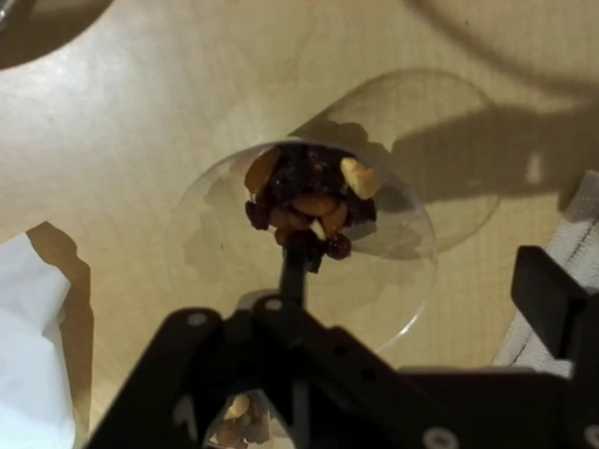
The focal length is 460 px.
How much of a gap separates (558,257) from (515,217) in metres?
0.028

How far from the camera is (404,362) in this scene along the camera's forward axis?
0.255m

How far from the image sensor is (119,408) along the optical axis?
0.086m

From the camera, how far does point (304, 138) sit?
7.96 inches

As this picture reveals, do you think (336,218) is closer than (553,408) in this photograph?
No

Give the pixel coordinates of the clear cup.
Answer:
(386, 269)

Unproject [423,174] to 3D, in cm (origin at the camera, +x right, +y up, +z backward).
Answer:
(5.7, 2.3, -20.7)

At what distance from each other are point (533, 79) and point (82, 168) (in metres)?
0.201

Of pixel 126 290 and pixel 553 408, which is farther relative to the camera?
pixel 126 290

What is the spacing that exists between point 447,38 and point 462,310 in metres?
0.136

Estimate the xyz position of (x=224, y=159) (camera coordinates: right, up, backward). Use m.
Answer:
(-0.033, 0.029, -0.209)

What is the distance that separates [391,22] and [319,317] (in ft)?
0.484

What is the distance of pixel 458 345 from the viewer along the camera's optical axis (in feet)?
0.817

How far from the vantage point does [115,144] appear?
208 mm

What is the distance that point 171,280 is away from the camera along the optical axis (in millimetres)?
238

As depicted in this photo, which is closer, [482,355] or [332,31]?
[332,31]

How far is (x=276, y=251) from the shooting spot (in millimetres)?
228

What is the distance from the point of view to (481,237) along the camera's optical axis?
0.219m
